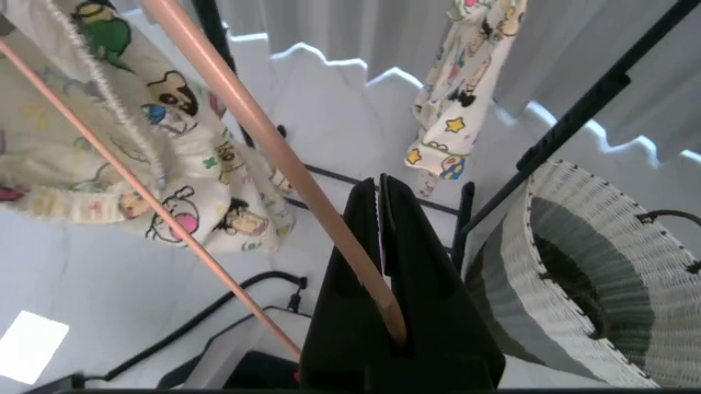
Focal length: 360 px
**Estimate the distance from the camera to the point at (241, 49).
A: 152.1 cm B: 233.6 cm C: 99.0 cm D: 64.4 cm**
A

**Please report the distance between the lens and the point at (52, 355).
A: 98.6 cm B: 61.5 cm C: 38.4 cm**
A

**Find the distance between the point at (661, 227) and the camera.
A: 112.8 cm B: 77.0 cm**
B

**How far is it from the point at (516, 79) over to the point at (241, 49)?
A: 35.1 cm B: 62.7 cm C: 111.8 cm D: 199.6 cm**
C

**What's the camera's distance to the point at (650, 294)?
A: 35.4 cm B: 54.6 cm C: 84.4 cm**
C

